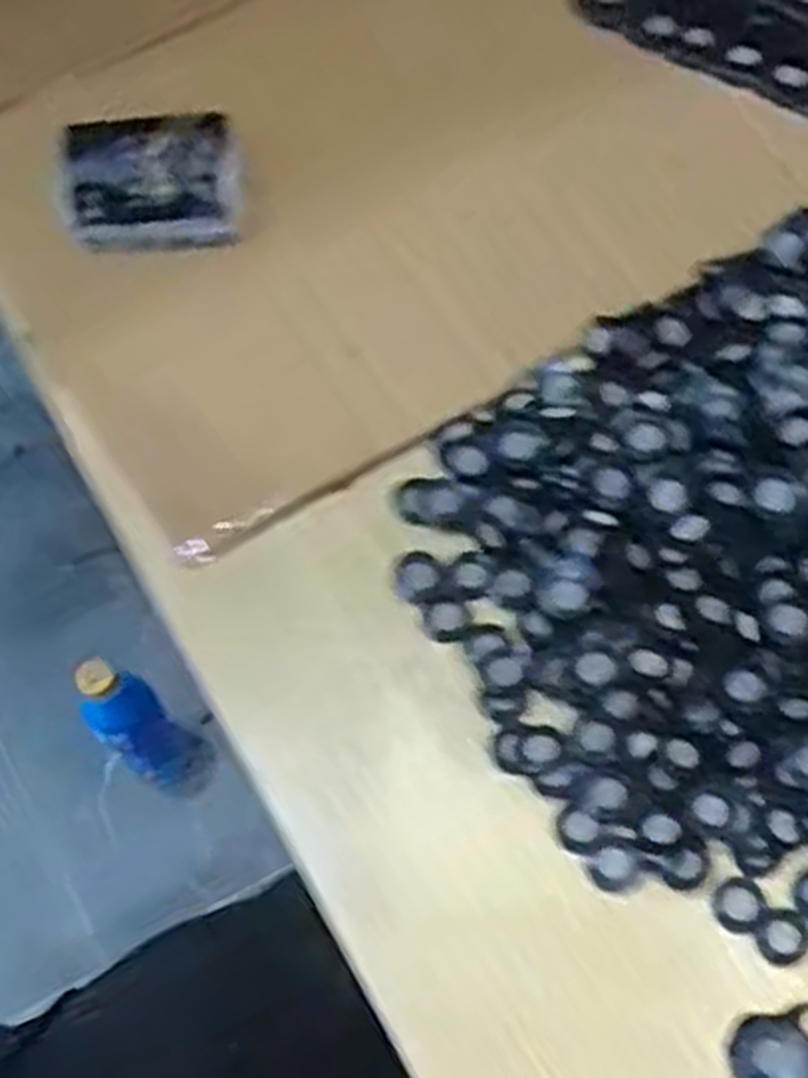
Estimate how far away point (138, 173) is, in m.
0.470
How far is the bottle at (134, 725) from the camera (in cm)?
106.8
